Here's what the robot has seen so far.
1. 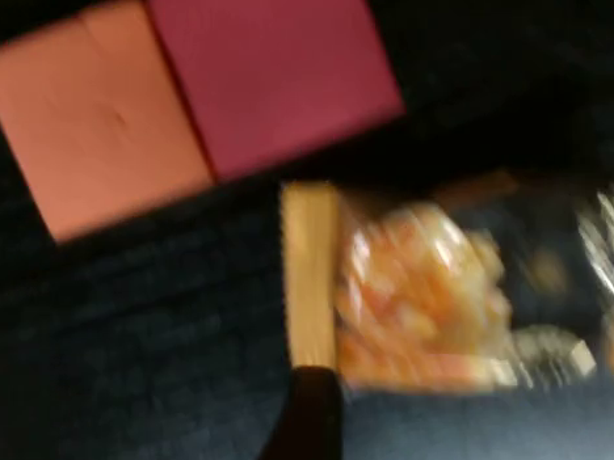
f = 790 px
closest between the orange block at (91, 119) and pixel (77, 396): The orange block at (91, 119)
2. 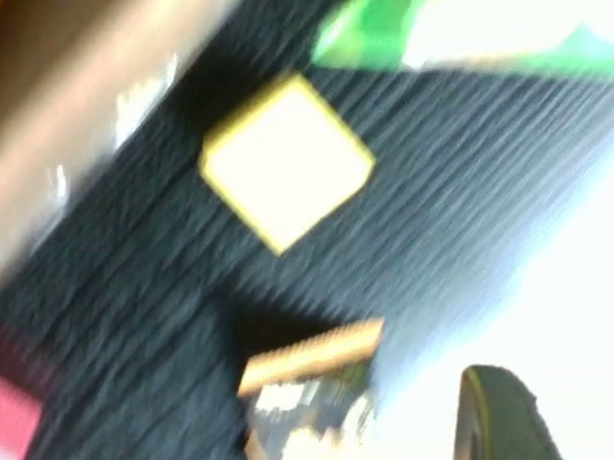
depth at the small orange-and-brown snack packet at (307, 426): 0.29 m
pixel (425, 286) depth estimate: 0.28 m
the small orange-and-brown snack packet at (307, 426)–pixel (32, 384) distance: 0.10 m
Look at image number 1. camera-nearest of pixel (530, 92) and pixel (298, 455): Pixel (298, 455)
